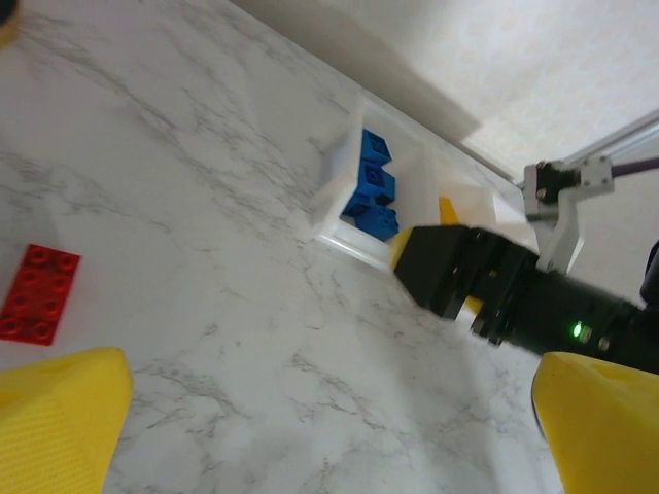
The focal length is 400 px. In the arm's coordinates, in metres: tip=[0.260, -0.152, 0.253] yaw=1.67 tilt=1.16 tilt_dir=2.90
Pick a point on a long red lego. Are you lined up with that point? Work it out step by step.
Long red lego: at (35, 303)
Where the gripper would land if lowered straight down: (104, 433)
Offset right in the picture ≈ -0.063 m
Offset up in the picture ≈ 0.070 m
Picture right, in the arm's axes = (cos(yaw), sin(yaw)) = (cos(1.67), sin(1.67)) = (-0.099, 0.995)
Picture up, in the arm's axes = (-sin(yaw), cos(yaw)) = (-0.995, -0.099)
Move = offset right · picture right + offset up · picture up = -0.063 · (-0.099, 0.995) + 0.070 · (-0.995, -0.099) = (-0.063, -0.070) m
New position = tip + move = (0.260, -0.152) + (-0.063, -0.070) = (0.197, -0.222) m
Distance to move = √((-0.063)² + (-0.070)²) = 0.094 m
Lined up (within 0.02 m)? 0.094 ≥ 0.02, so no
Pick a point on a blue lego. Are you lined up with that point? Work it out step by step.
Blue lego: at (376, 153)
Where the gripper would land if lowered straight down: (104, 433)
Offset right in the picture ≈ 0.190 m
Offset up in the picture ≈ 0.302 m
Picture right, in the arm's axes = (cos(yaw), sin(yaw)) = (cos(1.67), sin(1.67)) = (-0.099, 0.995)
Picture up, in the arm's axes = (-sin(yaw), cos(yaw)) = (-0.995, -0.099)
Move = offset right · picture right + offset up · picture up = 0.190 · (-0.099, 0.995) + 0.302 · (-0.995, -0.099) = (-0.319, 0.159) m
New position = tip + move = (0.260, -0.152) + (-0.319, 0.159) = (-0.059, 0.007) m
Distance to move = √((-0.319)² + 0.159²) = 0.356 m
Lined up (within 0.02 m)? 0.356 ≥ 0.02, so no
